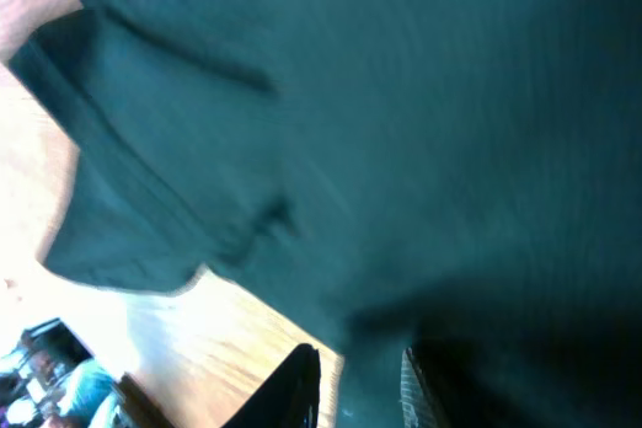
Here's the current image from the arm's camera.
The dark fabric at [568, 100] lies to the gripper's right.
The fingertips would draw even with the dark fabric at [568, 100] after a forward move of 1.7 cm.
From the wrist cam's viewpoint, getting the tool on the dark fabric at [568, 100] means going up.
